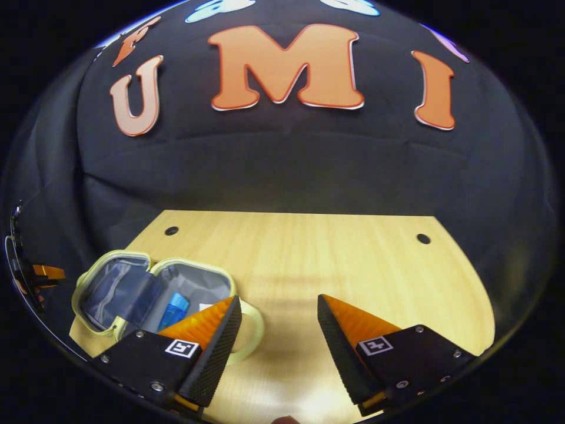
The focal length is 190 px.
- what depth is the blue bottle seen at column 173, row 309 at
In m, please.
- I'd say 0.262 m.
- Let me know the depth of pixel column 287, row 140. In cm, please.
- That's 46.7 cm.
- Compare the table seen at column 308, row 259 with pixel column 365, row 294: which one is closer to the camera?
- The nearer one is pixel column 365, row 294.
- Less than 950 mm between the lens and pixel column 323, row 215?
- yes
